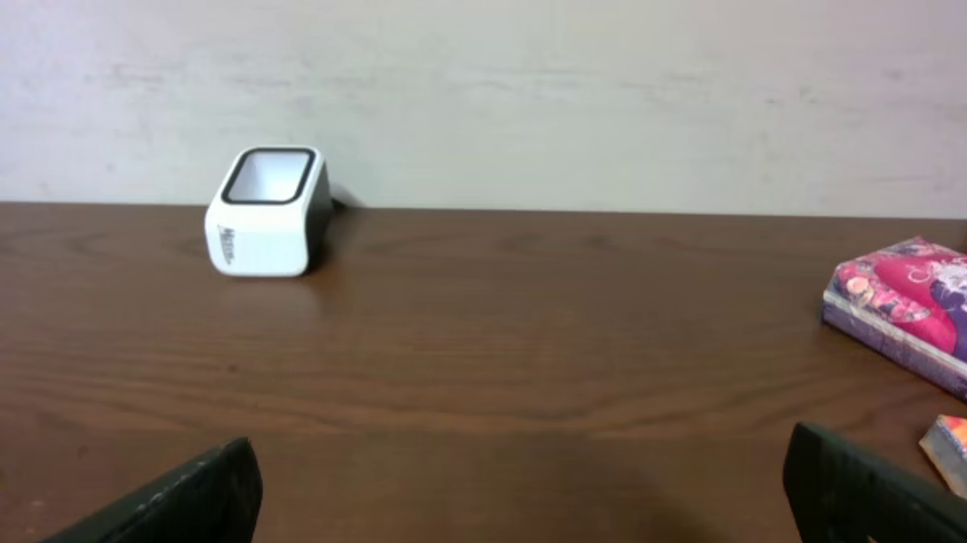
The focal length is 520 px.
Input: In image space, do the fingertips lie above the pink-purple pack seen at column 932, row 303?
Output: no
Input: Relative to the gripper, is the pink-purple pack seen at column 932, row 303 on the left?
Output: no
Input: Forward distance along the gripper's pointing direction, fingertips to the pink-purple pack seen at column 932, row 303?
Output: 250 millimeters
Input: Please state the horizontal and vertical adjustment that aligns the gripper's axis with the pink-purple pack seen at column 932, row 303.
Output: 288 millimeters right / 86 millimeters down
